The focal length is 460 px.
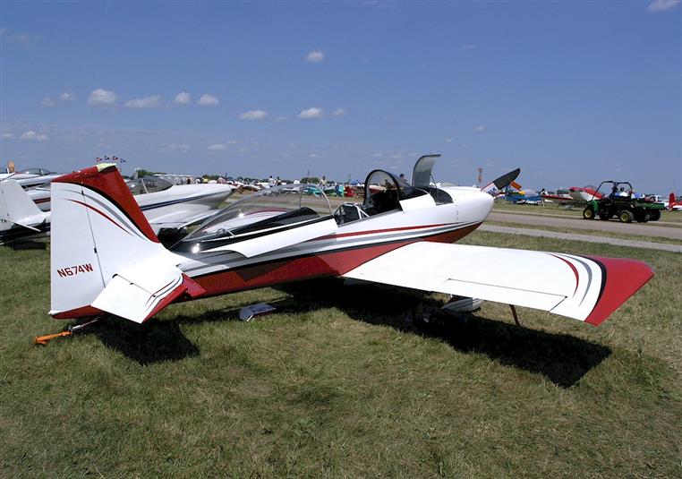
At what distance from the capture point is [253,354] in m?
4.65

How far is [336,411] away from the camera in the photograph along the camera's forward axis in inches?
142

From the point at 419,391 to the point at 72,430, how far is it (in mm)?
2696

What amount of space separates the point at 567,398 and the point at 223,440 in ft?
9.22

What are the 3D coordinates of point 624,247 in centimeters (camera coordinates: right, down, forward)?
(742, 21, 1197)

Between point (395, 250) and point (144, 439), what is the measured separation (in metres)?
4.21

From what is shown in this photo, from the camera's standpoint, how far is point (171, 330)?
16.9ft

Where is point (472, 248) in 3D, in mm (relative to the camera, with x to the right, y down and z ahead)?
(1785, 122, 6219)

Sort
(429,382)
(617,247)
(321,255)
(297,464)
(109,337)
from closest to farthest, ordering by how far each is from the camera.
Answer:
(297,464)
(429,382)
(109,337)
(321,255)
(617,247)

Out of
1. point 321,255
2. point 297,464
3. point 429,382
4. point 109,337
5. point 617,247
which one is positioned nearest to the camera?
point 297,464

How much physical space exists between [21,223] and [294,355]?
9276 mm

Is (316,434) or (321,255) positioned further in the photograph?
(321,255)

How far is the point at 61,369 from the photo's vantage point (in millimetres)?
4207

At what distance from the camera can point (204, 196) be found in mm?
13789

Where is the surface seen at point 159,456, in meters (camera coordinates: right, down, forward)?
(-1.19, 1.42, 2.99)

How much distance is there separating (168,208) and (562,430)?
11795 mm

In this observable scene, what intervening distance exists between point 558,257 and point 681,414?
77.2 inches

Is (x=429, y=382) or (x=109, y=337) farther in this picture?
(x=109, y=337)

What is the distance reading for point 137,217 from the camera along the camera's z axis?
15.1ft

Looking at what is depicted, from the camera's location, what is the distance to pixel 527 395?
3910 mm

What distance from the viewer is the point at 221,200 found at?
14.4 m

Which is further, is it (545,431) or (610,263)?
(610,263)

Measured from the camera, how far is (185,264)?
16.1 ft
